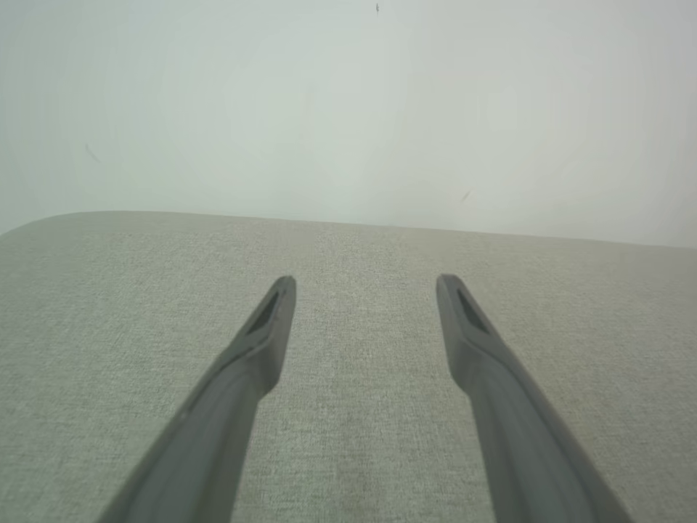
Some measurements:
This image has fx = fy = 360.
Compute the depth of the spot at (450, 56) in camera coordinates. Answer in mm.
496 mm
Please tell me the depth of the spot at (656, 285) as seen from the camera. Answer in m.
0.343 m
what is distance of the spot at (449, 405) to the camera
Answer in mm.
199 mm
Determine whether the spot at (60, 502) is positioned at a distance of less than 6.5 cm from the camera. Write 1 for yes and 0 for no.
0
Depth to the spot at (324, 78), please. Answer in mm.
502 mm
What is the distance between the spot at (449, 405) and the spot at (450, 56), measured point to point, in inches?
19.2 in
